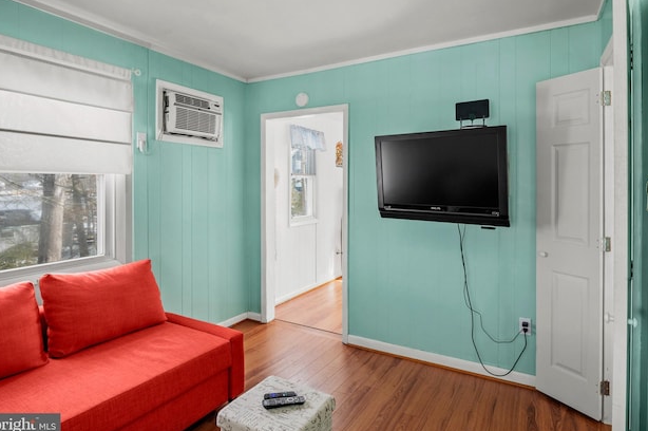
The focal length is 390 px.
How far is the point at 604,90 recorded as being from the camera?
225 centimetres

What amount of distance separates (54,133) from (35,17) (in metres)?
0.71

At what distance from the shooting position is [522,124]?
2743 mm

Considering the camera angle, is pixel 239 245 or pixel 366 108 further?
pixel 239 245

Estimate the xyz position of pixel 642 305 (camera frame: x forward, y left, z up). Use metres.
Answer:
(1.52, -1.24, -0.35)

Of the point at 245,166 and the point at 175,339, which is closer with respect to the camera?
the point at 175,339

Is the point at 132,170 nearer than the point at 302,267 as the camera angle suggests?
Yes

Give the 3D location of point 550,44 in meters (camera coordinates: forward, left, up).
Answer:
(2.67, -1.56, 1.17)

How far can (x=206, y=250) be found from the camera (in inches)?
145

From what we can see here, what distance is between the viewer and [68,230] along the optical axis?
2.76m

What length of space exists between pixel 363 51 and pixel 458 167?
1.35m

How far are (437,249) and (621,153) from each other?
6.15 feet

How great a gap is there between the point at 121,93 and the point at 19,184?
3.03 ft

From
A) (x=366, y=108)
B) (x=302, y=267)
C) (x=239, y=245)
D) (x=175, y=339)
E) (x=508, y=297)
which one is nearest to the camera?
(x=175, y=339)

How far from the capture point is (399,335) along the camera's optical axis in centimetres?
333

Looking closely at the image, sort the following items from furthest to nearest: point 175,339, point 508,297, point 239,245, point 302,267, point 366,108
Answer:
point 302,267, point 239,245, point 366,108, point 508,297, point 175,339

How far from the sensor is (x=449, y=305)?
3.09m

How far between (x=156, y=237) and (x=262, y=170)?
1274 millimetres

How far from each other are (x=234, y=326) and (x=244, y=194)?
4.50ft

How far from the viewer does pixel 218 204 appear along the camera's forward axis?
12.6 ft

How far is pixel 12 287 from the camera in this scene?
209cm

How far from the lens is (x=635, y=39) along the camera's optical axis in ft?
5.15

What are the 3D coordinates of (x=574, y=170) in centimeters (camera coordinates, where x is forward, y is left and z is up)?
(241, -156, 28)
